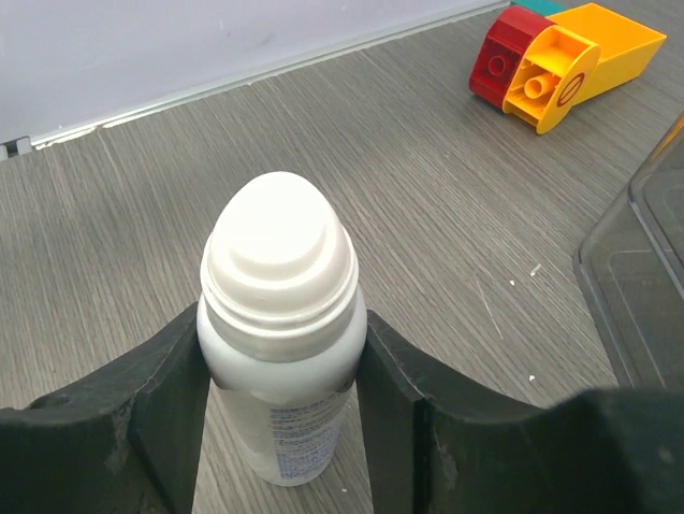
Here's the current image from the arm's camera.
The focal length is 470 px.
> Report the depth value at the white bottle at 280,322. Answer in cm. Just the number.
9.5
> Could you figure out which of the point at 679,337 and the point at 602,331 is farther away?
point at 602,331
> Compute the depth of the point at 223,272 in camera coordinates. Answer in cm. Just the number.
9.5
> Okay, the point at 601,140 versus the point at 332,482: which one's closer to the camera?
point at 332,482
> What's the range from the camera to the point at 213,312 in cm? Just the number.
10.0
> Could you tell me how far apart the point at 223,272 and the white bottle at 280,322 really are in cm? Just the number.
1.6
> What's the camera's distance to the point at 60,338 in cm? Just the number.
23.1
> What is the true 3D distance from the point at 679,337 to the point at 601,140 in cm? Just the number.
18.8
